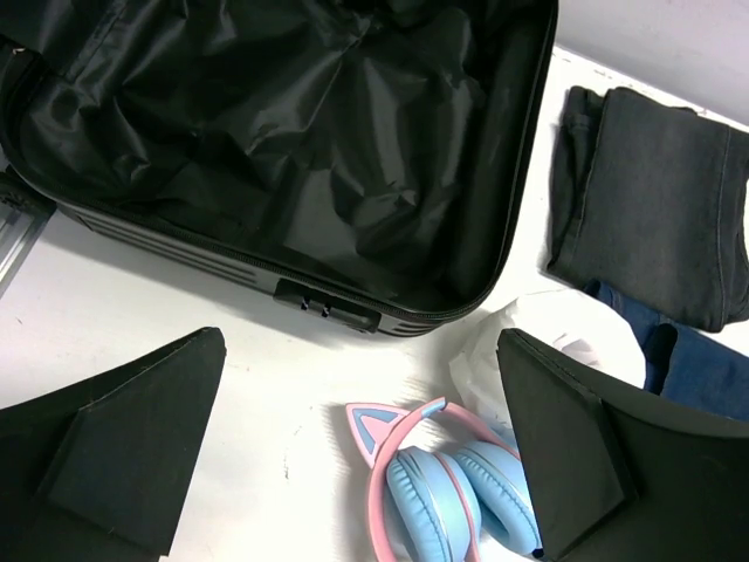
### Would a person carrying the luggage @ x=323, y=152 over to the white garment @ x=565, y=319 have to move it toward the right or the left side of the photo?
right

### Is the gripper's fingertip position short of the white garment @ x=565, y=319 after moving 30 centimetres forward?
No.

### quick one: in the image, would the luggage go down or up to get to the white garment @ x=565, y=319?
down

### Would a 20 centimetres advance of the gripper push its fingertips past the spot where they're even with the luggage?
No.

